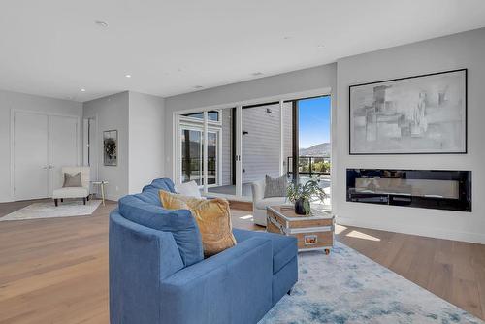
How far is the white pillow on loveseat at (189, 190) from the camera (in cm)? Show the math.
Edge pixels: (175, 189), (199, 189)
True size: about 31.7 cm
Size in the image = 199 - 175 = 24 px
Focal length: about 280 px
Depth = focal length * true size / size in the image = 280 * 31.7 / 24 = 369.8 cm
